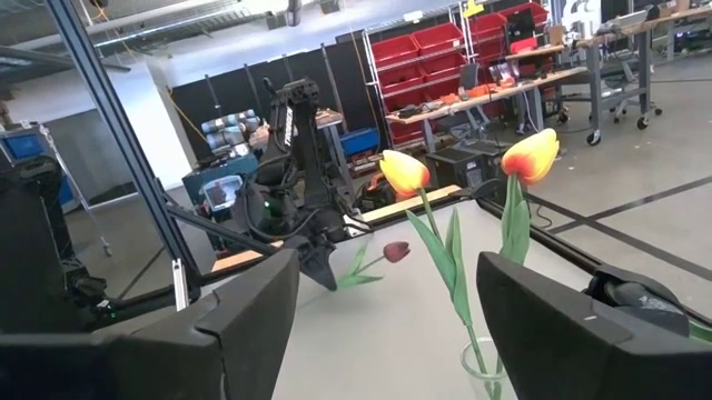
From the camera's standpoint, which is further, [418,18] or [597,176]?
[418,18]

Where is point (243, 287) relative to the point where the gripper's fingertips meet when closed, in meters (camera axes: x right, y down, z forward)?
(-0.035, 0.000, -0.032)

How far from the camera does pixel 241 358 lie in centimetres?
6.6

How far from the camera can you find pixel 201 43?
438.9cm

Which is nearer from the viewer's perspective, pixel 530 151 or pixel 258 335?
pixel 258 335

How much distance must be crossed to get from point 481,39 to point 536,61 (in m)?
0.85

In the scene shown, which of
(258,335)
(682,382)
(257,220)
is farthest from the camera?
(257,220)

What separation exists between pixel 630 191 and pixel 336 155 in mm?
2149

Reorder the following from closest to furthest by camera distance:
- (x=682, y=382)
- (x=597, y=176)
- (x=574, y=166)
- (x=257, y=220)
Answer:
(x=682, y=382) < (x=257, y=220) < (x=597, y=176) < (x=574, y=166)

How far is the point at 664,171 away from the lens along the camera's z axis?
2.54 meters

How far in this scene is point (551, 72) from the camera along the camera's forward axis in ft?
11.12

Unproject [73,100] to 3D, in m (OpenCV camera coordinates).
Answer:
(-3.285, -1.172, 4.114)

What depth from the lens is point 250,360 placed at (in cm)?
7.0

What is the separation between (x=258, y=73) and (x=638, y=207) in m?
3.96

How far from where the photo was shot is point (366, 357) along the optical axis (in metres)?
0.53

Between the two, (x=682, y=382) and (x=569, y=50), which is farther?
(x=569, y=50)

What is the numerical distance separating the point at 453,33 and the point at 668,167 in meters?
2.59

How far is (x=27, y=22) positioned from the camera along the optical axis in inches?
141.82

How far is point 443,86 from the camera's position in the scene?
4136 millimetres

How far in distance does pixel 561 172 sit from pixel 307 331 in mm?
3045

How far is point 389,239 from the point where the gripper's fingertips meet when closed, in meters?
0.75

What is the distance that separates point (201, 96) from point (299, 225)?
4.32 metres

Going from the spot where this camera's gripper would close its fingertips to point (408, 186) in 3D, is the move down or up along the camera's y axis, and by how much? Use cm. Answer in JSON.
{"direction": "up", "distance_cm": 3.2}

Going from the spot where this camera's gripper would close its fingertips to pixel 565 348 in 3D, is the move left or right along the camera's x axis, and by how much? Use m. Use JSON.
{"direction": "right", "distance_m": 0.029}

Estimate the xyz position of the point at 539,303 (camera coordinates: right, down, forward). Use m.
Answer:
(0.039, 0.022, 0.076)

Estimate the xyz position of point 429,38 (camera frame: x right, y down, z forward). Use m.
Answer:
(0.840, -1.905, 4.170)

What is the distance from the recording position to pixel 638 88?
3425 millimetres
